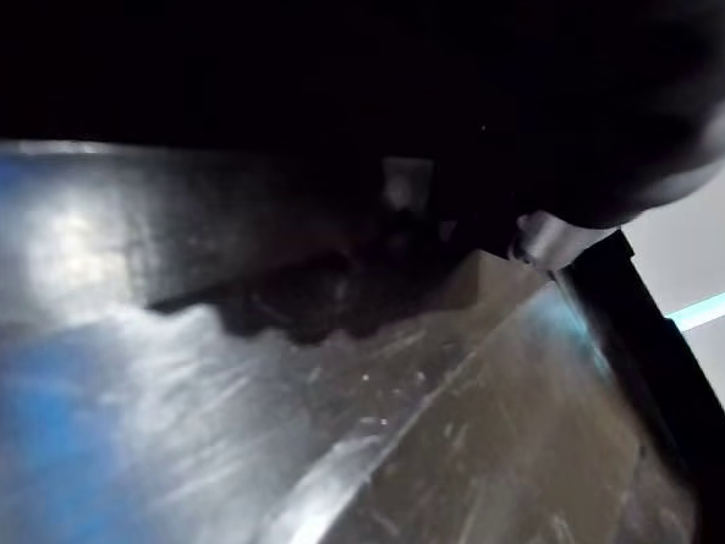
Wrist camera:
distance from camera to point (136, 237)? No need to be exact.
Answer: 7 cm
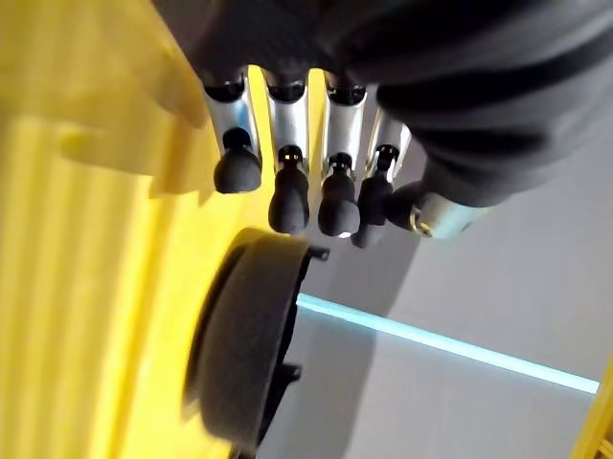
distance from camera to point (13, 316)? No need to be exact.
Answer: 12 cm
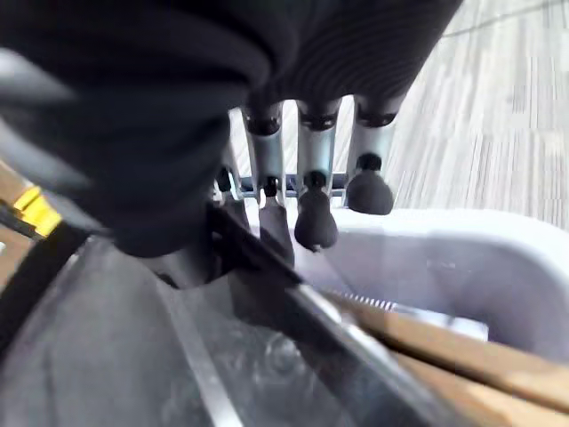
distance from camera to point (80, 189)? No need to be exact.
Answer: 6 cm
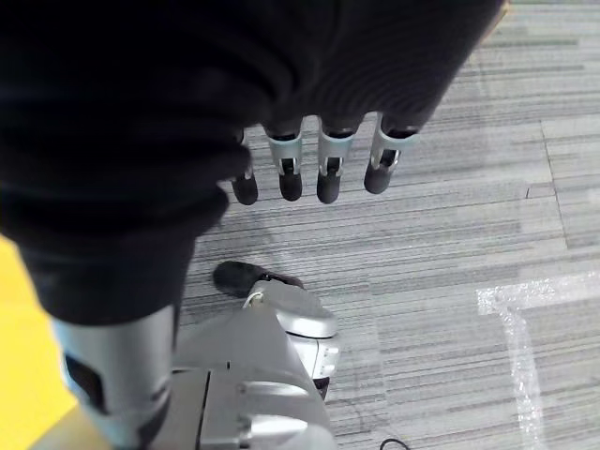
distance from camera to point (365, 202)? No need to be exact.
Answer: 64 cm
